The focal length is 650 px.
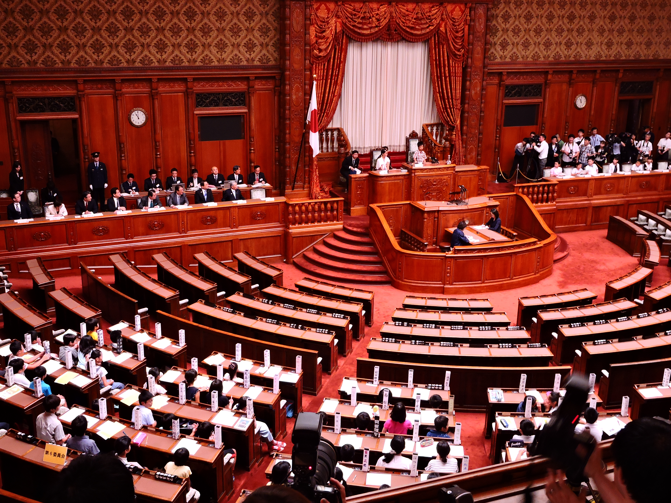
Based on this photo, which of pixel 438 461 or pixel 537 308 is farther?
pixel 537 308

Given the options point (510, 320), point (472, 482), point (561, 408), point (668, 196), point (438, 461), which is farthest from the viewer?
point (668, 196)

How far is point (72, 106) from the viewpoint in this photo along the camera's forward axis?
13938 millimetres

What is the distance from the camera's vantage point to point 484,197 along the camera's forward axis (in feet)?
49.1

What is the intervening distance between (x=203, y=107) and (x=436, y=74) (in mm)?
6028

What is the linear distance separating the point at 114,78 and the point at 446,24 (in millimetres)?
8183

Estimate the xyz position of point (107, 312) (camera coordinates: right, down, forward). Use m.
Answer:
(-3.78, 1.01, 10.76)

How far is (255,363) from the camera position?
8.67 m

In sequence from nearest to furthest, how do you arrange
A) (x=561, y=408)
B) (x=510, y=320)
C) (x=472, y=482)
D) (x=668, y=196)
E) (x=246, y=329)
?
(x=561, y=408) → (x=472, y=482) → (x=246, y=329) → (x=510, y=320) → (x=668, y=196)

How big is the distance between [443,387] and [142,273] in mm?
5952

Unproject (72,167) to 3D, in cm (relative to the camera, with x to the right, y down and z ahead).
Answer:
(-603, -193, 1491)

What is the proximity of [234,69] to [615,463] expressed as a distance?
562 inches

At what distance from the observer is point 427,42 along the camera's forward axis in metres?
16.6

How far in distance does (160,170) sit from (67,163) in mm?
2031

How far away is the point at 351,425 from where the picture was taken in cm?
738

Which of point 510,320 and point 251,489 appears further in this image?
point 510,320

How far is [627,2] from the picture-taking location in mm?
18625

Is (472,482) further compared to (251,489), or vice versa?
(251,489)

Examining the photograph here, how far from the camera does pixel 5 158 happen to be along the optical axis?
13617 mm

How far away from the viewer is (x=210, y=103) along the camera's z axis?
599 inches

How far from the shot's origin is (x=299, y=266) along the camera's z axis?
14.1 meters

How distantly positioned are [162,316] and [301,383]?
279 cm

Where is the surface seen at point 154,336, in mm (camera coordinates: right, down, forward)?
(-2572, 1214, 9227)
